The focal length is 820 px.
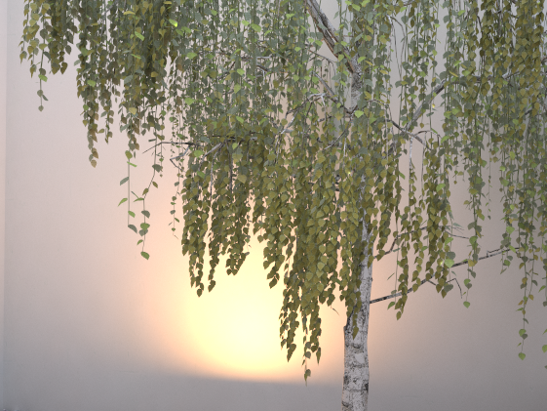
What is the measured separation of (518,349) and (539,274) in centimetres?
35

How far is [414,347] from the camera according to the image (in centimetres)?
377

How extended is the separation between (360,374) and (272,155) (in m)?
1.25

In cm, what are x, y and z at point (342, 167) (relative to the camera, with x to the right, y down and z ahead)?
(18, -10, 229)

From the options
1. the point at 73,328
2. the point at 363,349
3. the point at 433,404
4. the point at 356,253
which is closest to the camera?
the point at 356,253

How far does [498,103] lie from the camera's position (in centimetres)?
249

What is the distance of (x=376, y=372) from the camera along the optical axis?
387cm

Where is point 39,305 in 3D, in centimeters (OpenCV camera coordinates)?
(-121, 55, 490)

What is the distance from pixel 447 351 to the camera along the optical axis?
3.69 meters

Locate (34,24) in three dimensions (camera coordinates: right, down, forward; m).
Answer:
(-0.67, -0.51, 2.71)

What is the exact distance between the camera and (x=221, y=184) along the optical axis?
2.63 metres

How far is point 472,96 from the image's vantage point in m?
2.55

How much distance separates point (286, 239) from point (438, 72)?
1703 mm

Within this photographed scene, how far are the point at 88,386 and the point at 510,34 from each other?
315 centimetres

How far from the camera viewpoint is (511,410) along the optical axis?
11.5ft

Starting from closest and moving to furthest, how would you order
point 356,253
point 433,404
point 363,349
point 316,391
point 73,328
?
point 356,253
point 363,349
point 433,404
point 316,391
point 73,328

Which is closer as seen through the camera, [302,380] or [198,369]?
[302,380]

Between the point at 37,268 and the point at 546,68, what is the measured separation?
122 inches

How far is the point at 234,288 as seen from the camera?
4.28 m

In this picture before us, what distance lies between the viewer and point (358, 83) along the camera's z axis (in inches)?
130

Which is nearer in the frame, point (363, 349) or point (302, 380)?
point (363, 349)

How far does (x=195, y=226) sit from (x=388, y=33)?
0.82 meters

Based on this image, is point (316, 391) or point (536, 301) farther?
point (316, 391)
